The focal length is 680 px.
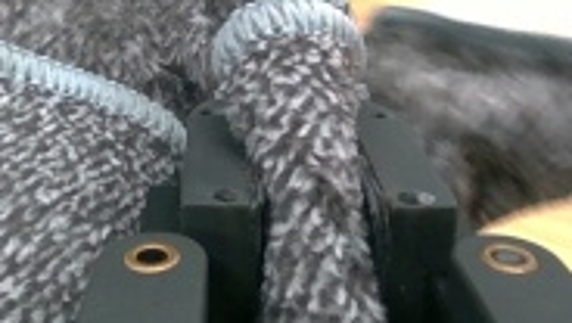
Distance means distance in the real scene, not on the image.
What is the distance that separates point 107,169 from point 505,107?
0.078 meters

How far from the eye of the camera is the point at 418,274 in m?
0.079

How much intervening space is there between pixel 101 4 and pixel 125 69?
2.1 cm

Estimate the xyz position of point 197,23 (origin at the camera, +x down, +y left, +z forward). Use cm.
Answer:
(-2.6, 1.6, 12.2)

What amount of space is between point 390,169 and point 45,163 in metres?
0.051

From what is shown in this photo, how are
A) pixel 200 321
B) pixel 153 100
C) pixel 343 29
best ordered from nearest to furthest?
pixel 200 321 → pixel 343 29 → pixel 153 100

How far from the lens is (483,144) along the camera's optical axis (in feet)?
0.446

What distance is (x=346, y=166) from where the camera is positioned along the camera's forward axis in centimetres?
8.4

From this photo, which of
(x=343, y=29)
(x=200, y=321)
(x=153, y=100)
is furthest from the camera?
(x=153, y=100)

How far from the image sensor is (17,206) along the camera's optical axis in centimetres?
9.3

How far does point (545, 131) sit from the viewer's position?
0.442 feet

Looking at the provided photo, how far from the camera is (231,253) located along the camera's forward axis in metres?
0.078

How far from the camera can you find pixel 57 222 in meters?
0.093

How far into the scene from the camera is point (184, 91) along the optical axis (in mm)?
121

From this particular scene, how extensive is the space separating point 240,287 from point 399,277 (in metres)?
0.018

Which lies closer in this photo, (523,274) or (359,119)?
(523,274)

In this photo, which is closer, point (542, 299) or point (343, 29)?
point (542, 299)

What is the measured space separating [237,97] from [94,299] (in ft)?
0.118

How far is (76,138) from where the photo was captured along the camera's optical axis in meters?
0.106

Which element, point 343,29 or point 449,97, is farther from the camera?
point 449,97

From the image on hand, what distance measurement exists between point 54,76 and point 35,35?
1.6 cm

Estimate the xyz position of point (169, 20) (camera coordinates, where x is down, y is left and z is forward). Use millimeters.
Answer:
(-28, 23, 129)

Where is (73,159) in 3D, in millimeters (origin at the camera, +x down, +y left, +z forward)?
(0, 33, 102)
